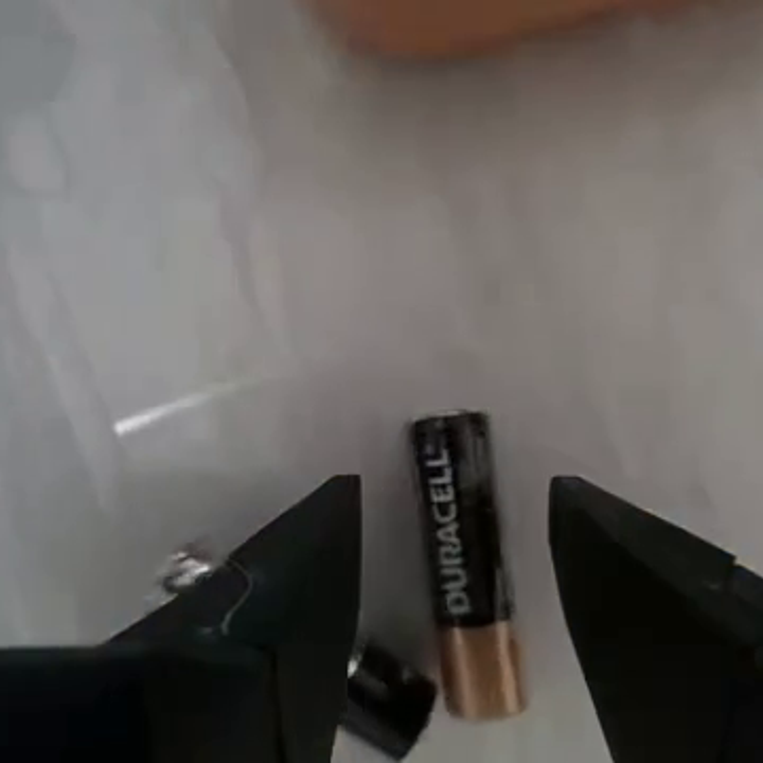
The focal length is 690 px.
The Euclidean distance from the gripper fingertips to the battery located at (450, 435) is 1.0 centimetres.
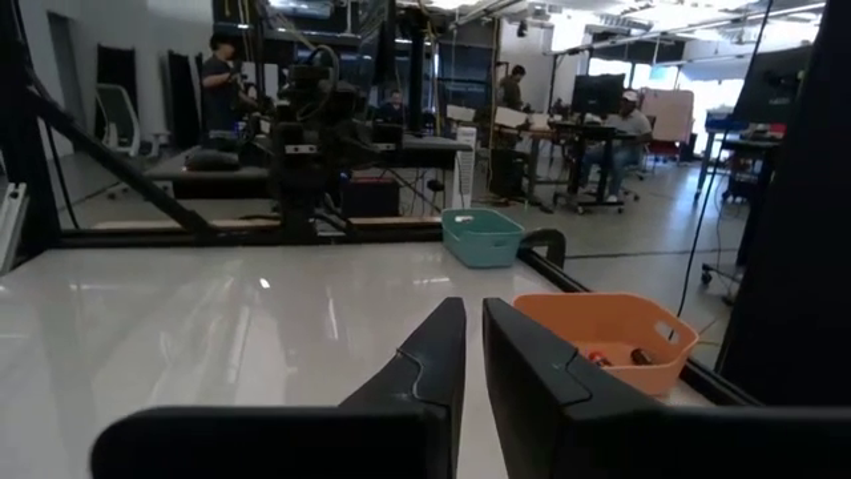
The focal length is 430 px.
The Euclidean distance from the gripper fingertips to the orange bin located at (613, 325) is 40.0 centimetres.
